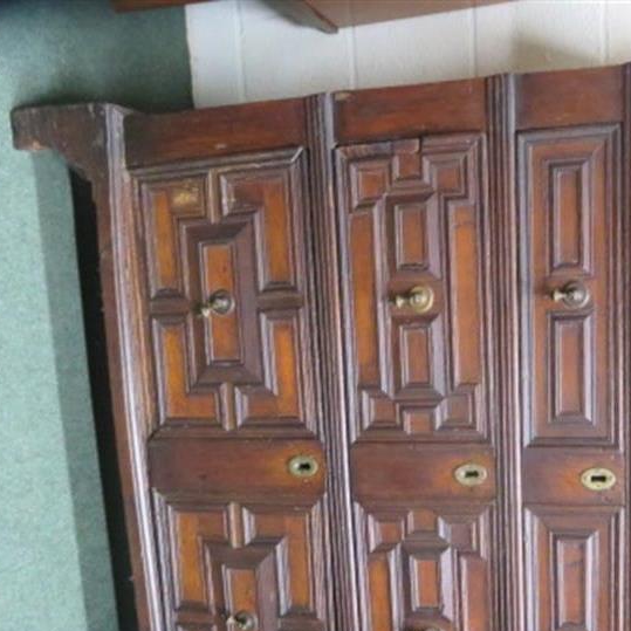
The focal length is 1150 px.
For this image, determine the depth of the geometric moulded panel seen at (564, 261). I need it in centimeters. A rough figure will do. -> 138 cm
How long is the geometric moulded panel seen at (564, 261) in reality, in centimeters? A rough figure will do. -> 38 cm
